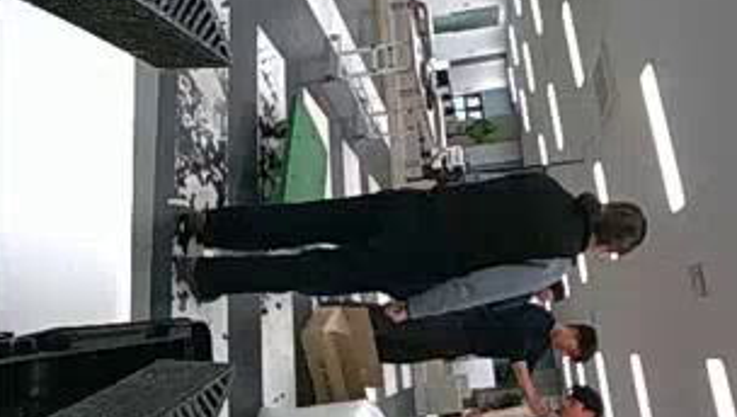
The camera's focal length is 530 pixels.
[request] Distance of pixel <655, 42> from the lens?
[reply] Estimated at 4.16 meters.
[request] If you measured from the camera, would pixel <607, 318> or pixel <699, 35> be closer?
[reply] Pixel <699, 35> is the nearer one.
[request] Depth estimate for pixel <122, 333>, please.
[reply] 0.35 meters from the camera.
[request] Would you say pixel <440, 391> is behind pixel <696, 389>, depth-wise, from the camera's view?
[reply] yep
[request] Camera distance of pixel <343, 372>?
[reply] The camera is 3.11 meters from pixel <343, 372>.
[request] I need the actual distance from pixel <440, 391> to pixel <122, 333>, not the on-screen one.
[reply] I get 6.67 meters.
[request] Can you estimate how far pixel <696, 389> is from pixel <607, 318>?
[reply] Just about 3.12 meters.
[request] Distance of pixel <699, 35> relative to pixel <343, 372>?
[reply] Estimated: 3.22 meters.
